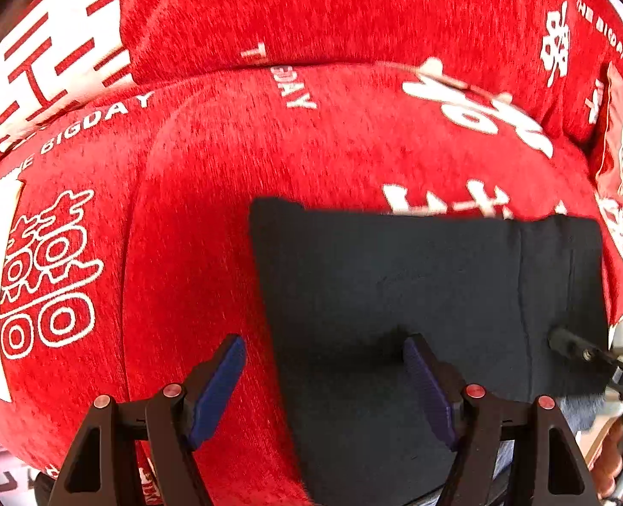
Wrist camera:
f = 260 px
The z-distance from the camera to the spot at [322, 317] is 6 in.
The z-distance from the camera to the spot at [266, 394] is 6 in.
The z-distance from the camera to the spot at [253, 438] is 6 in.
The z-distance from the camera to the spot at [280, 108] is 11 in.
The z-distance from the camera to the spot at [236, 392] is 6 in.
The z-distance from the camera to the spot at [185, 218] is 8 in.
